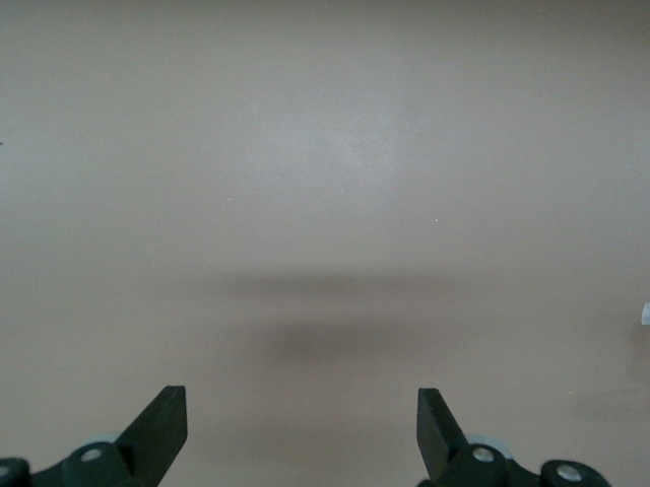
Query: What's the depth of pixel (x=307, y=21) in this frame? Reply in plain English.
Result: 48.5 centimetres.
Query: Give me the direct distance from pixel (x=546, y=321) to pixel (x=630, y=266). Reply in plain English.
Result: It's about 12.9 centimetres.
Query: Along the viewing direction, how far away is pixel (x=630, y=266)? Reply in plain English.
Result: The camera is 51.7 centimetres from pixel (x=630, y=266).
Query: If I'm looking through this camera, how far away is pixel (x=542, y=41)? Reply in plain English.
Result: Somewhere near 48.3 centimetres.
